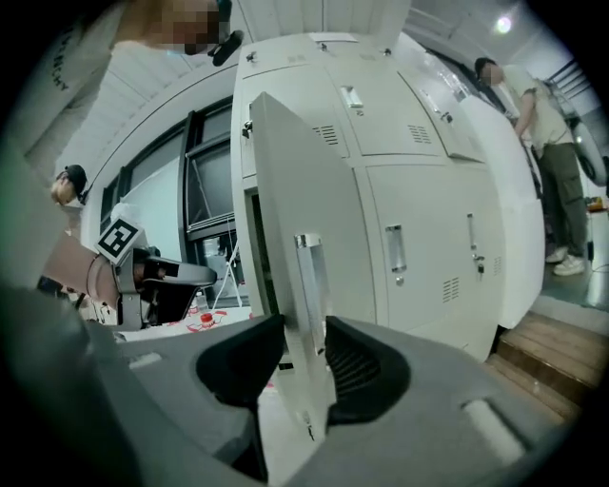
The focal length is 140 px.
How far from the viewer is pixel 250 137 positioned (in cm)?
31.6

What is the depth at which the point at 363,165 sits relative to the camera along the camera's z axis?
0.298 meters

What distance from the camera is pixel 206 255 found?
4.169 feet

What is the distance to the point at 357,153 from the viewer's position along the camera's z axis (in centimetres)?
29.8

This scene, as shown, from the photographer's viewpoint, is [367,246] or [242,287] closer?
[367,246]

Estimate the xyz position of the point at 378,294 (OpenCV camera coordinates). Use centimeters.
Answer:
(16.9, 11.4, 29.6)

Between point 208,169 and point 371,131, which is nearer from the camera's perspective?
point 371,131

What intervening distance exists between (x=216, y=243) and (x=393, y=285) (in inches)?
55.54

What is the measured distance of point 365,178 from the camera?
298 mm

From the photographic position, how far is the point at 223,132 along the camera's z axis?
1.249 metres

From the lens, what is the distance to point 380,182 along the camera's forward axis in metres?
0.296

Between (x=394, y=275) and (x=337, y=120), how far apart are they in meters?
0.413

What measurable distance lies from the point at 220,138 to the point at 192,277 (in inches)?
58.68

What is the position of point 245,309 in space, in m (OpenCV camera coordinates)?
(-0.448, 0.498, 0.998)

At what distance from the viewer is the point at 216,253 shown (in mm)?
1257

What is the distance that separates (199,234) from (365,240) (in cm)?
130.8

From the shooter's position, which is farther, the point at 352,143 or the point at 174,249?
the point at 174,249
